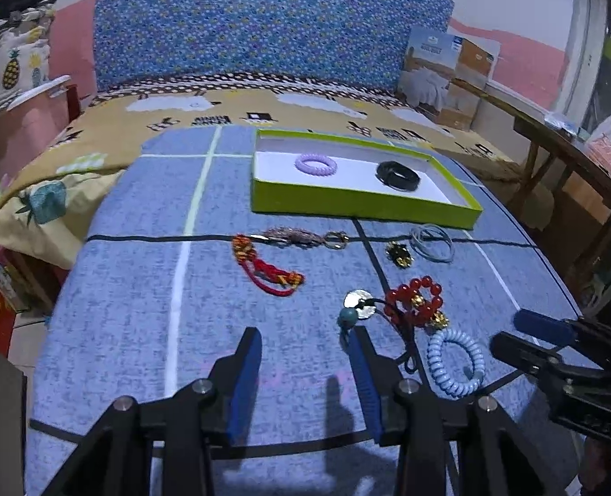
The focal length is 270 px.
Any idea how far the green tray at (364, 214) is from the yellow patterned sheet at (201, 114)? [mm]
624
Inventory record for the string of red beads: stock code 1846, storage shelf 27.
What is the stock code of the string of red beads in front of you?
The stock code of the string of red beads is 1846.
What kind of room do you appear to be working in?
A bedroom
Taking 100 mm as the threshold, is pixel (120, 351) beyond it from the camera?
yes
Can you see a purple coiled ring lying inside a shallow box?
Yes, a purple coiled ring is in the shallow box.
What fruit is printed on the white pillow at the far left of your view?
A pineapple
What depth does the camera see the green tray at (364, 214) at? [mm]
269
How far is the yellow patterned sheet at (201, 114) from me, looking through this camera? [mm]
659
